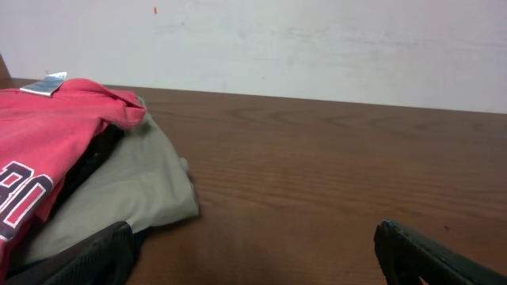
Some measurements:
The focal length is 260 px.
Operator: State the lateral offset of the garment at pixel (50, 126) with respect to the gripper tips. Report lengths in m. Use signs: + is left.
Robot: 0.169
Operator: Moving forward 0.079m along where it's aimed, does the hand stay short of the fabric at pixel (136, 191)? Answer yes or no.
Robot: yes
Operator: does the gripper need to shift left to line up with the fabric at pixel (136, 191)
Answer yes or no.
Robot: yes
Operator: Along the approach vector, what's the offset from the TCP to the garment at pixel (50, 126)? Report lengths in m.
Robot: 0.123
